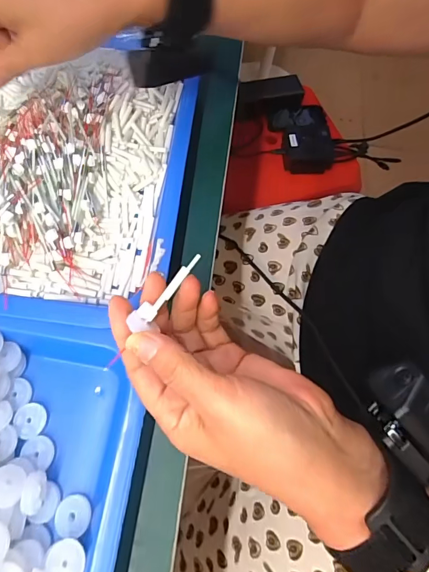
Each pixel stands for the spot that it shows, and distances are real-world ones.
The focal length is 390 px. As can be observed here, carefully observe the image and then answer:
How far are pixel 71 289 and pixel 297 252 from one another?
294 mm

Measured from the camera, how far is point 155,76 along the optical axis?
0.903ft

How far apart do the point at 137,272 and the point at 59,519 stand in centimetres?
16.1

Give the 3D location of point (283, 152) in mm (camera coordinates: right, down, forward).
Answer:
(122, -244, 653)

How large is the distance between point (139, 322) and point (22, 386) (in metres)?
0.120

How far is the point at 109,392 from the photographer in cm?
30.9

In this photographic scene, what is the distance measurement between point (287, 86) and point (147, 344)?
24.13 inches

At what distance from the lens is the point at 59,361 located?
308 mm

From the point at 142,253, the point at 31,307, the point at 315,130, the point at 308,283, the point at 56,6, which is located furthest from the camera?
the point at 315,130

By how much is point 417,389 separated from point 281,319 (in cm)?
28.8

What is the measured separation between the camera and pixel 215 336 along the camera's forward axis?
28.3 cm

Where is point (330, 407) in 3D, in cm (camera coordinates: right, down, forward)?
(6.5, 6.2, 24.9)

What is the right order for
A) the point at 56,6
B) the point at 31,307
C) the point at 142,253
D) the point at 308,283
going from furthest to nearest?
the point at 308,283 → the point at 142,253 → the point at 31,307 → the point at 56,6

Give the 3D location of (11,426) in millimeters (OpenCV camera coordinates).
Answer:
(-136, 86, 284)

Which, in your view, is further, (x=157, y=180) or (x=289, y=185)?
(x=289, y=185)

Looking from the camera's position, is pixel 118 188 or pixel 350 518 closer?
pixel 350 518

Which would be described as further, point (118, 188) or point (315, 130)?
point (315, 130)

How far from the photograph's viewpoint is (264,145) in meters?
0.686

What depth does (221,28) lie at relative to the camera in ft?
0.898

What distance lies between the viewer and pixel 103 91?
330 mm

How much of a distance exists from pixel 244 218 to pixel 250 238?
0.133 ft

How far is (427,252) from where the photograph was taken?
32.6 centimetres

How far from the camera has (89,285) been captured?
0.309 m
